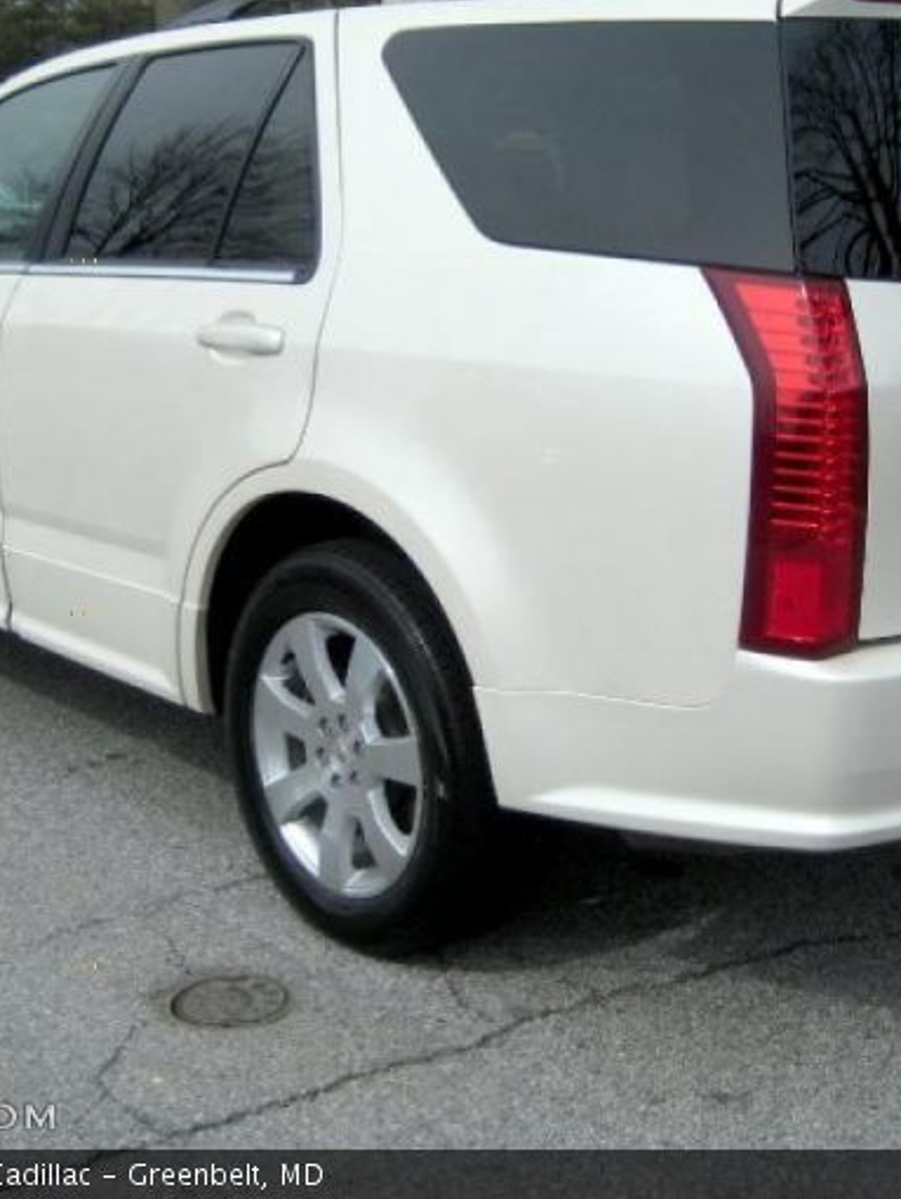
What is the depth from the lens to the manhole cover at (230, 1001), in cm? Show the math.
Edges: (167, 1001), (290, 1001)
Physical size across the view ≈ 23.1 cm
Size in pixels = 290 - 167 = 123 px
Focal length ≈ 1950 px
Depth = focal length · physical size / size in pixels = 1950 · 23.1 / 123 = 366.2 cm
